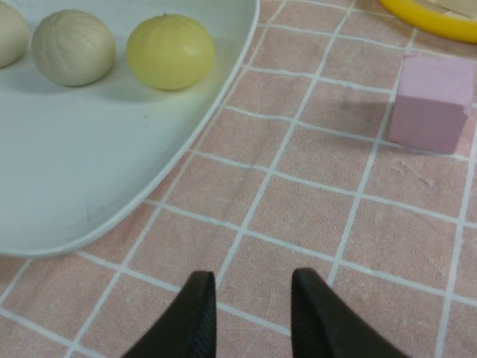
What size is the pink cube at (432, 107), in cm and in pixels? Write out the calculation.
Real size ≈ 4.8 cm
Edges: (424, 149), (442, 57)
Apparent size = √((442 - 424)² + (149 - 57)²) = 94 px
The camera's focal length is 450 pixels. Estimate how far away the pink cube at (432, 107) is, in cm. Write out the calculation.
Distance from the camera = focal length · real size / apparent size = 450 · 4.8 / 94 = 23.0 cm
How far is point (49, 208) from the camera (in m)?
0.245
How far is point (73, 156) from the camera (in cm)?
26.7
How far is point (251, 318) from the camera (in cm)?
20.0
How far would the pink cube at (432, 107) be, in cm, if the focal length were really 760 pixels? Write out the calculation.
Distance from the camera = focal length · real size / apparent size = 760 · 4.8 / 94 = 38.8 cm
